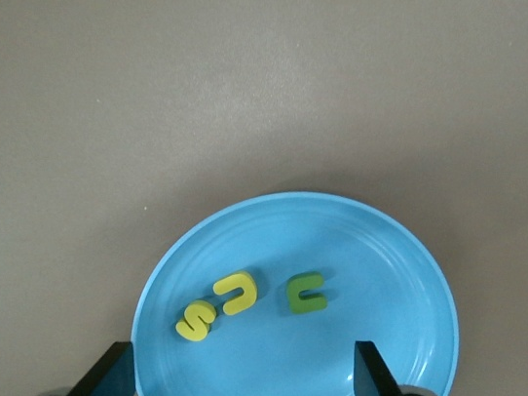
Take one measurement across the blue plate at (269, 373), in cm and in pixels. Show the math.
Actual size ≈ 18.8 cm
Edge pixels: (135, 314), (455, 314)
Size in pixels = 455 − 135 = 320 px
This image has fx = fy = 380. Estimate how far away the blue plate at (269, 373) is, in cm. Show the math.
Depth = focal length × actual size / size in pixels = 380 × 18.8 / 320 = 22.3 cm
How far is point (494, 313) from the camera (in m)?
0.252
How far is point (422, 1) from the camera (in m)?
0.222
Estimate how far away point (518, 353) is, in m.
0.257
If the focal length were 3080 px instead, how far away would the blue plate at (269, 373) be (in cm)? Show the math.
Depth = focal length × actual size / size in pixels = 3080 × 18.8 / 320 = 180.9 cm
